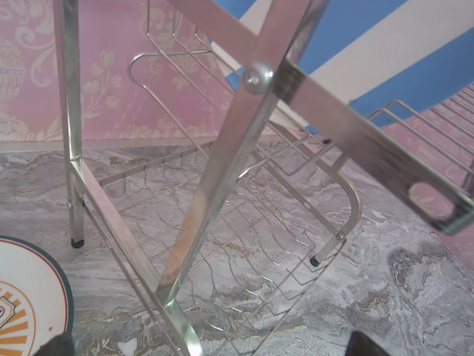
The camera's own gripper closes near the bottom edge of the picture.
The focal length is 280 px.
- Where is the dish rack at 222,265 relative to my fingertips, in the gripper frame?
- right 20 millimetres / down 205 millimetres / forward 269 millimetres
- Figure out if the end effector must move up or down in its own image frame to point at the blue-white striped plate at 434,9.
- up
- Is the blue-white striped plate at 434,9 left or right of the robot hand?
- right
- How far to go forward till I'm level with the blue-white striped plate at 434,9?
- 100 millimetres
